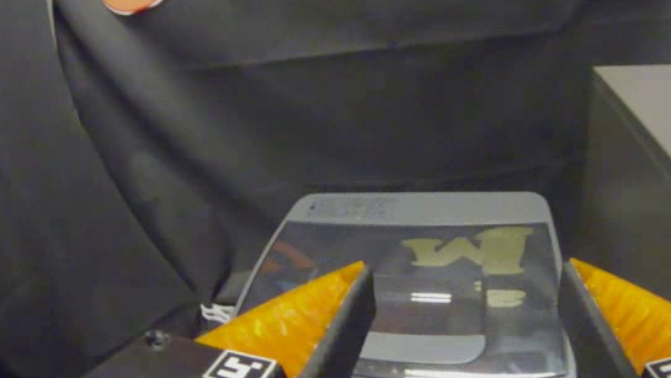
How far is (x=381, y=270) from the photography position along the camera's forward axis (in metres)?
0.440

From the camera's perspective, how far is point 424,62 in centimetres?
65.7

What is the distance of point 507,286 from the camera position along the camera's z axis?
0.375 m

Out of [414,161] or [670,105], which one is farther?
[414,161]

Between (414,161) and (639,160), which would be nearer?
(639,160)

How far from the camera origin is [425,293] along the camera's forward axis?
40.4 cm

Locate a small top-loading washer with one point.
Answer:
(427, 253)

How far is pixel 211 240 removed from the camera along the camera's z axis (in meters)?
1.121

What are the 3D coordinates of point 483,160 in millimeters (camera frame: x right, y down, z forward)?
(295, -62, 757)

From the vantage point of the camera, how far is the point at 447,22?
601 mm

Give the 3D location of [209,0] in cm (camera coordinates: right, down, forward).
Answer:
(-28.5, -39.6, 68.6)

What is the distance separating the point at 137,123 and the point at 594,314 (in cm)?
104.4

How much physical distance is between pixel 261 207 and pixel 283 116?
0.976 feet

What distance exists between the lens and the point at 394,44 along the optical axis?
2.137 feet

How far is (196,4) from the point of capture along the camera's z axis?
0.698 m

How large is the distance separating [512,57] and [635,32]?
25.0 centimetres

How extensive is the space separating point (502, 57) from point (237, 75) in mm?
528

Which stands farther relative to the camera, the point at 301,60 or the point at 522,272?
the point at 301,60
